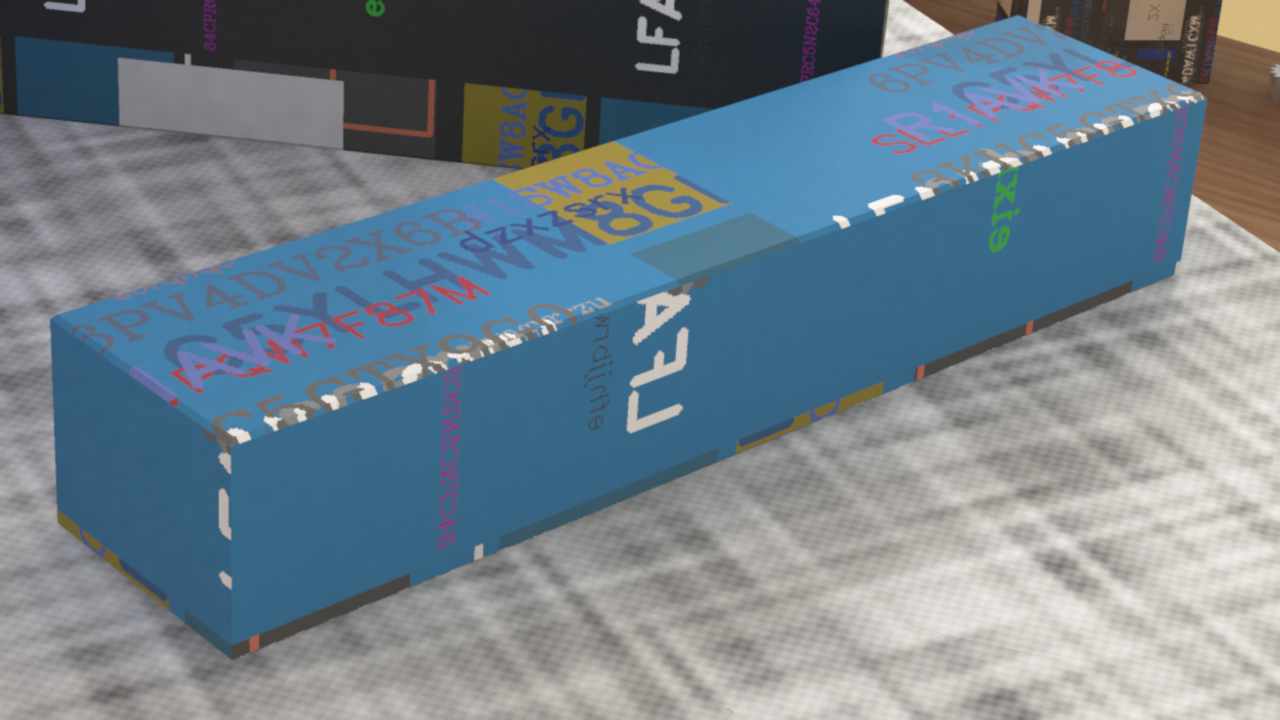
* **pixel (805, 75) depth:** 21.7 in
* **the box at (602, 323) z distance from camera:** 17.5 in
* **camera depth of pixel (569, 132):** 22.2 in
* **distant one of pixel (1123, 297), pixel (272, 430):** Pixel (1123, 297)
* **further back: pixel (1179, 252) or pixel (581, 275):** Pixel (1179, 252)
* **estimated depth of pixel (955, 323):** 19.8 in
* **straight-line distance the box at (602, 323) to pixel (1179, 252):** 5.6 in
